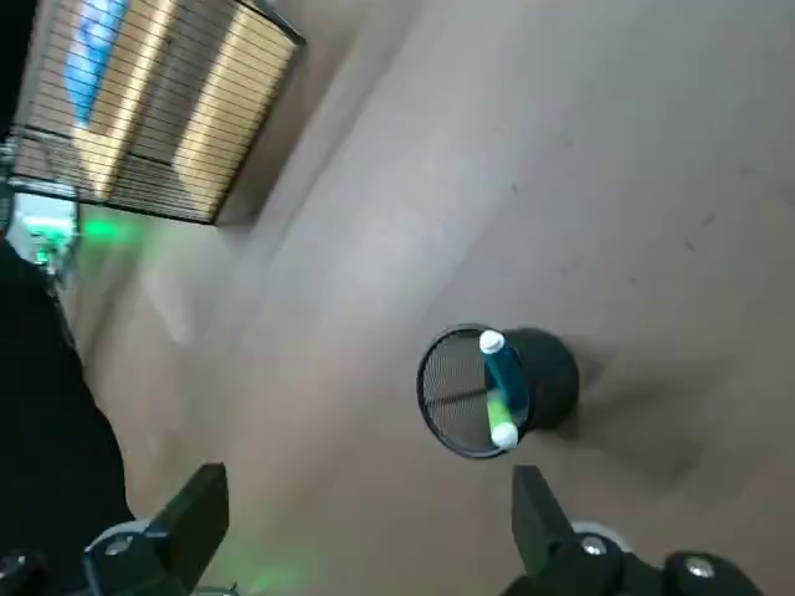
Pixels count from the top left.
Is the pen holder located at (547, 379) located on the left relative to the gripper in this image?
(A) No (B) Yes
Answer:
(A)
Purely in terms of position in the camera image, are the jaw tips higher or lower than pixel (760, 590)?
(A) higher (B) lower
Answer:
(A)
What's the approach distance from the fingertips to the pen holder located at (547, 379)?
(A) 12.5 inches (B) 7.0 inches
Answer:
(B)
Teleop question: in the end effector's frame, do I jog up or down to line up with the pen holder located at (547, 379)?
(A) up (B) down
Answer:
(B)
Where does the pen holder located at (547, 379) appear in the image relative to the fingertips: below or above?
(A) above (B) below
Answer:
(A)
